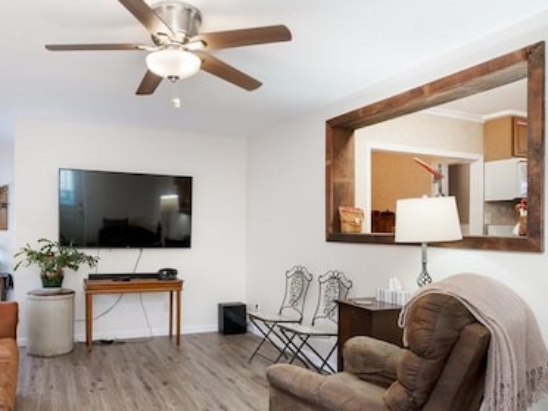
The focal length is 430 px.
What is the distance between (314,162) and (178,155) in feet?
5.85

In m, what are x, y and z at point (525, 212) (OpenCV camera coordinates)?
(1.56, 0.05, 2.93)

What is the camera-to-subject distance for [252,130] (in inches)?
207

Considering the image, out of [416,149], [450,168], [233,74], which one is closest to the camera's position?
[233,74]

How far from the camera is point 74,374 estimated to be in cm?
353

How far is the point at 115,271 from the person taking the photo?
15.7ft

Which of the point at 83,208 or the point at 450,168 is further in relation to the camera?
the point at 450,168

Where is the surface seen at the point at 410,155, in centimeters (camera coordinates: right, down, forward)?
(155, -58, 525)

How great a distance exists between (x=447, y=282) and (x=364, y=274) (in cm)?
187

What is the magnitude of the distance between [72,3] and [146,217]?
3.01 metres

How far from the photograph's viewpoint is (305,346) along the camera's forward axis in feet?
14.4

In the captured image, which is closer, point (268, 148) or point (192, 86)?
point (192, 86)

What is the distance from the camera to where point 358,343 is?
2.49 m

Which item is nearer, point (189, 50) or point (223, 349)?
point (189, 50)

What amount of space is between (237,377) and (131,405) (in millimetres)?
991

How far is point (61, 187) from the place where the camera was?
4473 mm

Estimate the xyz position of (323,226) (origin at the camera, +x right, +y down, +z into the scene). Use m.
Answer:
(0.45, 0.20, 4.22)

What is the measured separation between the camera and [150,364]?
3.92 meters

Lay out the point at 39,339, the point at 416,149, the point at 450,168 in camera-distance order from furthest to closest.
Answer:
the point at 450,168
the point at 416,149
the point at 39,339

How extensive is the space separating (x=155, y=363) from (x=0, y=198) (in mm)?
3468

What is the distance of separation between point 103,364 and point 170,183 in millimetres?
2135

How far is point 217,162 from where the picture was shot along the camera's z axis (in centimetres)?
547

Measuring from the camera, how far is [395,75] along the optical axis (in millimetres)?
3434
